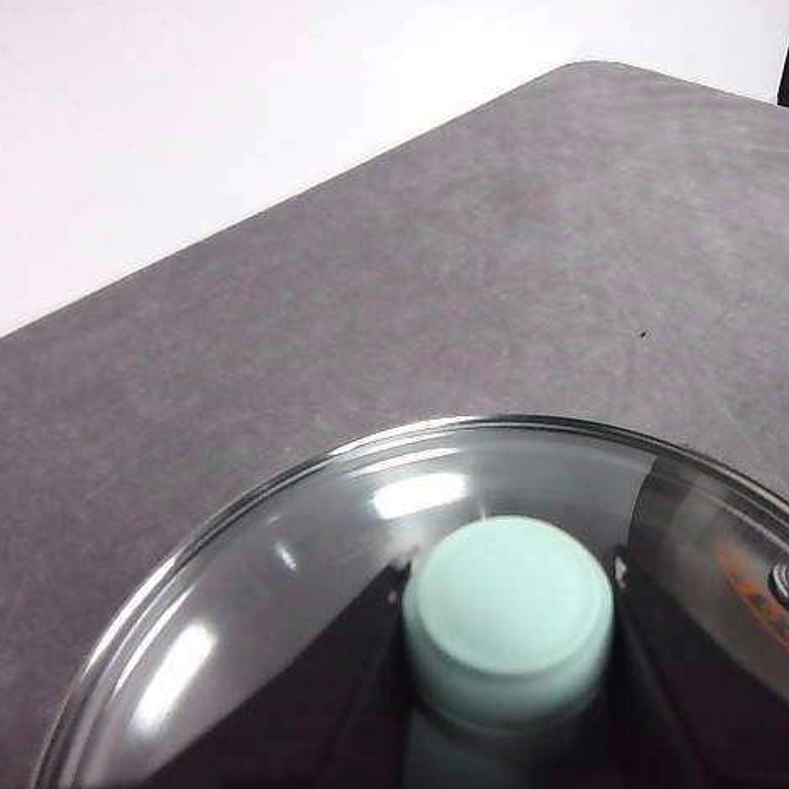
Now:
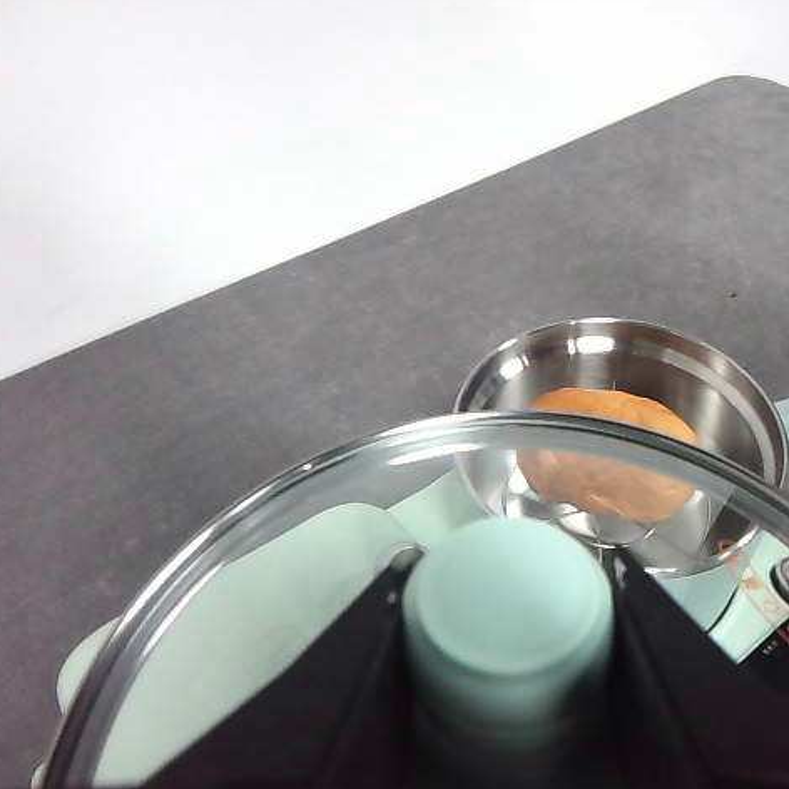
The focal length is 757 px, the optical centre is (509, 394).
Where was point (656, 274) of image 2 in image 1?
[529, 318]
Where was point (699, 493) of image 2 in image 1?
moved
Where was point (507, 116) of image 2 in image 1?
[284, 118]
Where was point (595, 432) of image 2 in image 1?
moved
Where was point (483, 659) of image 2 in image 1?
moved
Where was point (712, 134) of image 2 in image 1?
[569, 128]
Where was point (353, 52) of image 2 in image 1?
out of view
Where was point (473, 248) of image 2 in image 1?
[252, 311]
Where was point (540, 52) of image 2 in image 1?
[319, 25]
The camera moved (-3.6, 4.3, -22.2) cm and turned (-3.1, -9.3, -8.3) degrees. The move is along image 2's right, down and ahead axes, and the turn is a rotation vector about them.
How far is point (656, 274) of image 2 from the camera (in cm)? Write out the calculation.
In image 1: (529, 318)
Lens distortion: small
Without the rotation = (529, 318) rotated by (3.1, 9.3, 8.3) degrees = (668, 287)
Parallax in y = 287 - 274 = 13 px
Pixels from centre = 287 - 394 = -107 px
Depth = (focal length * move down - pixels from centre * move ahead) / parallax = (757 * 4.3 - (-107) * (-22.2)) / 13 = (3255.1 - 2375.4) / 13 = 879.7 / 13 = 67.7 cm
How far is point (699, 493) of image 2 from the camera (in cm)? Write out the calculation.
In image 1: it moved, so can't triangulate
Depth ≈ 17.1 cm
